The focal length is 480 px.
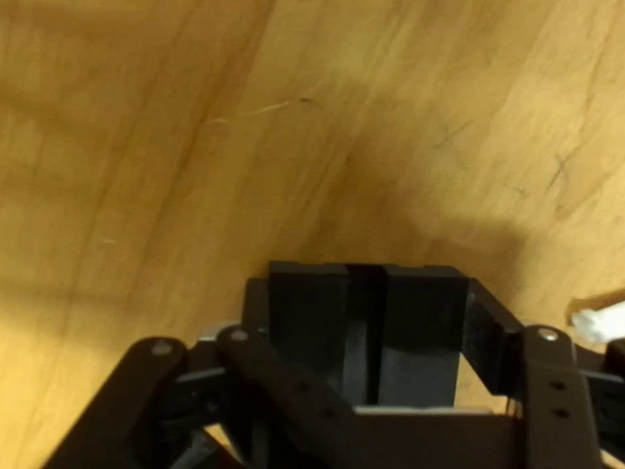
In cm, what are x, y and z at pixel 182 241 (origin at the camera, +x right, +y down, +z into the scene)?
(-4.4, 0.2, 15.7)

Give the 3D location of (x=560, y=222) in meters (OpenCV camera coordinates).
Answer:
(0.082, -0.004, 0.166)

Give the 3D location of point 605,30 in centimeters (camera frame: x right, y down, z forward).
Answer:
(8.6, -6.0, 14.9)

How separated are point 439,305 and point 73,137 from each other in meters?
0.128

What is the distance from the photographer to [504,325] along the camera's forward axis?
5.25 inches

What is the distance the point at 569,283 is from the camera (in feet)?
0.567

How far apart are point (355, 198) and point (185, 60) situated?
0.068 meters

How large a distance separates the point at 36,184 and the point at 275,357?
0.325ft

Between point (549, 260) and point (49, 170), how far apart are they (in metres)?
0.168

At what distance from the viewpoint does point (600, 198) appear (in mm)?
165

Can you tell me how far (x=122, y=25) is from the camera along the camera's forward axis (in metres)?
0.135

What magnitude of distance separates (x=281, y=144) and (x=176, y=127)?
3.3 cm

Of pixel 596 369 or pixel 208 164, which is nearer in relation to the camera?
pixel 596 369

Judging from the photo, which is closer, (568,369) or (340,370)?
(568,369)

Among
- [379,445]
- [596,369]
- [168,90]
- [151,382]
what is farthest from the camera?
[168,90]

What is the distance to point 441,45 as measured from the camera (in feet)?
0.478

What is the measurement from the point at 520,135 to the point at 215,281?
0.109 meters

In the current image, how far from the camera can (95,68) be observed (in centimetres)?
13.8

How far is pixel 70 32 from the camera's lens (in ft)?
0.442

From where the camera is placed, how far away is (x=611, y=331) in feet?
0.569

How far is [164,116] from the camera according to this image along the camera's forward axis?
0.473 feet

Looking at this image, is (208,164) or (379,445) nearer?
(379,445)

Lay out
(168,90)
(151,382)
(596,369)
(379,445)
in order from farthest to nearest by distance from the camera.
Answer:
1. (168,90)
2. (596,369)
3. (151,382)
4. (379,445)
